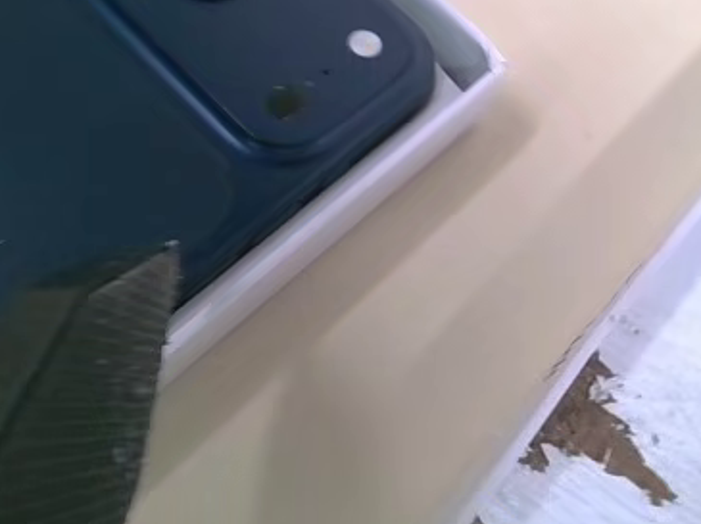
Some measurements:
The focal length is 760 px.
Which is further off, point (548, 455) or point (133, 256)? Looks like point (548, 455).
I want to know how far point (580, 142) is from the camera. Maybe 175 mm.
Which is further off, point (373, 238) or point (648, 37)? Point (648, 37) is the farther one.
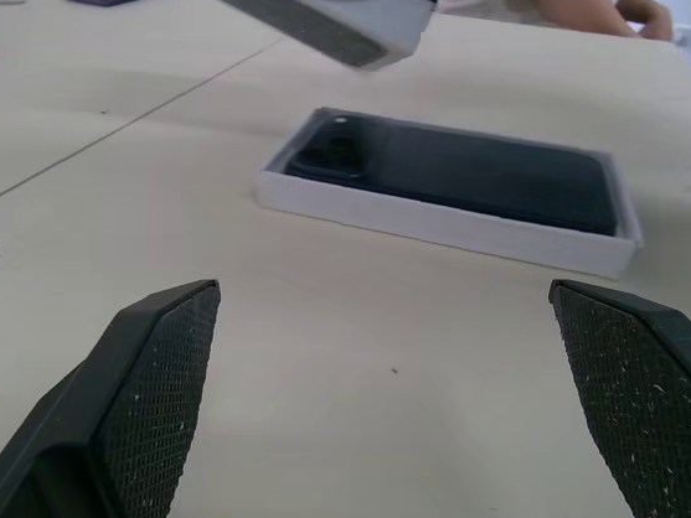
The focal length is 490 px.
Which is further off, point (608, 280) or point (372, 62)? Looks like point (372, 62).
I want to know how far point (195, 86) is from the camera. Maybe 393 mm.
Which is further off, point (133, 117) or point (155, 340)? Point (133, 117) is the farther one.
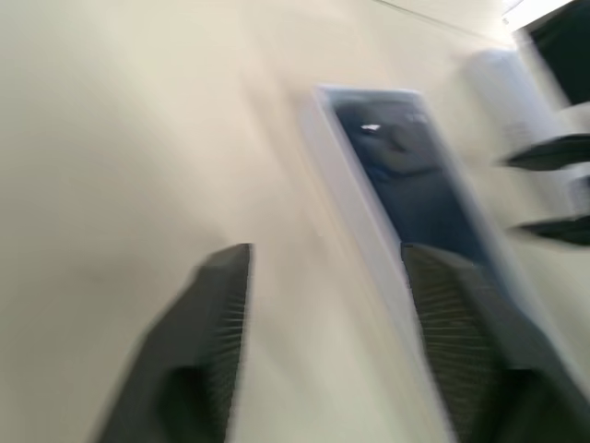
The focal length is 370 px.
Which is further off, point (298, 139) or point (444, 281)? Looks like point (298, 139).
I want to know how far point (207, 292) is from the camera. Maybe 72 mm.
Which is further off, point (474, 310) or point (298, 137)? Point (298, 137) is the farther one.
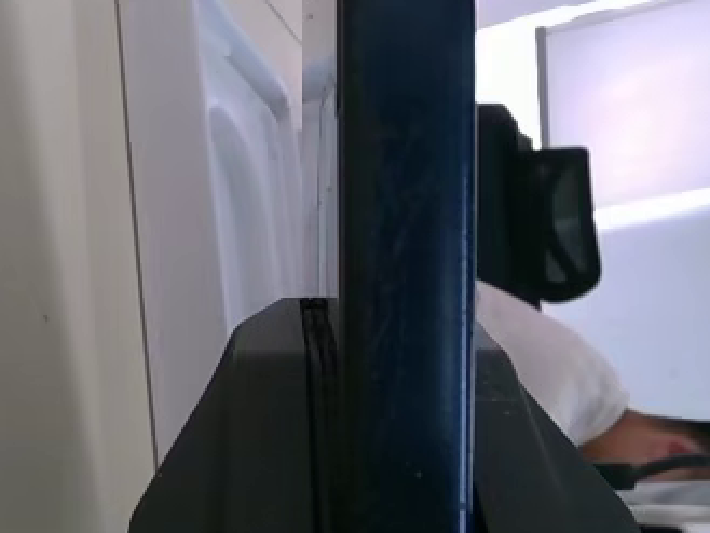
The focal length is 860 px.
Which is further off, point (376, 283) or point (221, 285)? Looks like point (221, 285).
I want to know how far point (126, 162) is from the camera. Maybe 247 mm.
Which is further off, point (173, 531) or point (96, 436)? Point (96, 436) is the farther one.
